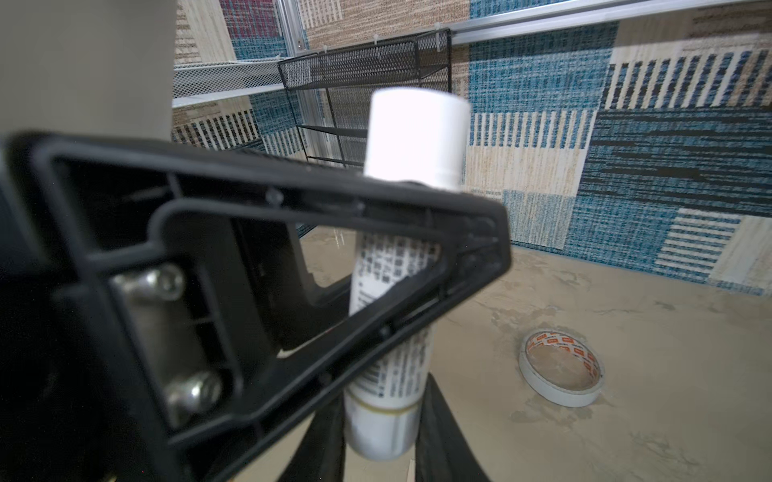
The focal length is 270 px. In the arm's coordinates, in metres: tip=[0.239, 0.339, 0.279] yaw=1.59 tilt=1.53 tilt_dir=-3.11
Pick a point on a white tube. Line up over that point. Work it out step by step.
White tube: pixel (384, 388)
Going straight down, the gripper lands at: (378, 392)
Error right in the image ≈ 0.005 m
Error up in the image ≈ -0.014 m
Image right, in the arm's axes = (cos(yaw), sin(yaw)) = (cos(1.59), sin(1.59)) = (-0.019, 1.000)
Image up, in the arm's axes = (-sin(yaw), cos(yaw)) = (-1.000, -0.019)
Move = error right × image right + error up × image up = 0.005 × (-0.019, 1.000) + (-0.014) × (-1.000, -0.019) = (0.014, 0.005) m
New position = tip + move = (0.239, 0.339) + (0.014, 0.005) = (0.253, 0.344) m
Length of the move = √(0.014² + 0.005²) = 0.015 m
Lined up already (within 0.02 m)? 0.015 < 0.02, so yes
